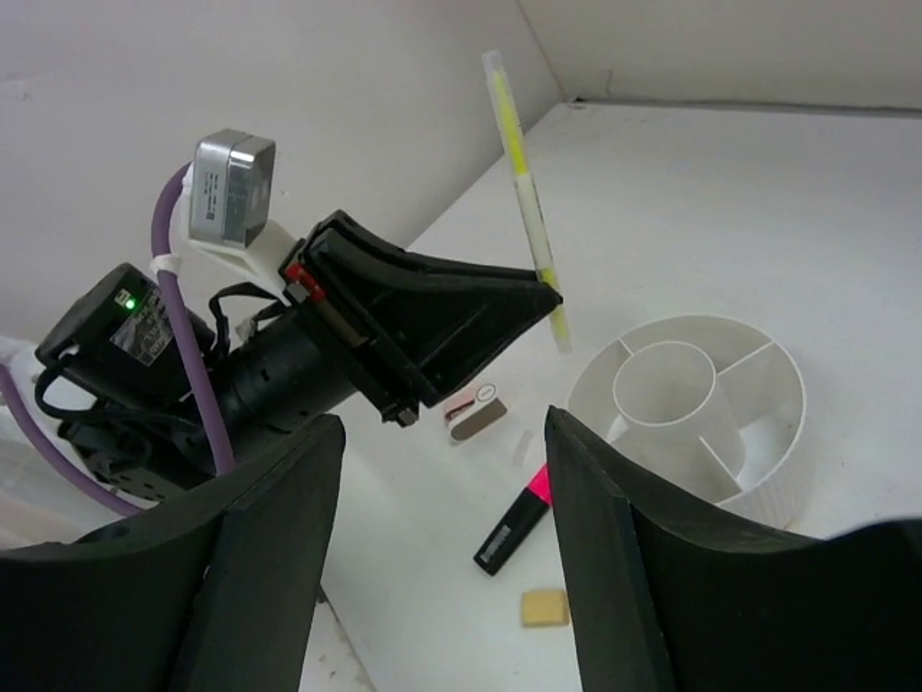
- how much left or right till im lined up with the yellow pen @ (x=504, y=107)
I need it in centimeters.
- To line the gripper up with the yellow pen @ (x=504, y=107), it needs to move 2.4cm right.
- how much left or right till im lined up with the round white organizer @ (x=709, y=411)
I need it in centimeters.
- To line the gripper up with the round white organizer @ (x=709, y=411), it needs to move 14.6cm right.
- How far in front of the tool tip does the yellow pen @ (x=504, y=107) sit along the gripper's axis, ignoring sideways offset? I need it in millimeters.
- Only counting the approach direction, the yellow pen @ (x=504, y=107) is forward of the fingertip plane by 163mm.
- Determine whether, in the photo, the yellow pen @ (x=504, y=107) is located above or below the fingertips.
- In the photo, the yellow pen @ (x=504, y=107) is above the fingertips.
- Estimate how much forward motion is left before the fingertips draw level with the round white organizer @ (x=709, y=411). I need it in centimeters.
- The forward offset of the round white organizer @ (x=709, y=411) from the gripper's fingertips along the gripper's pointing direction is 9.9cm.
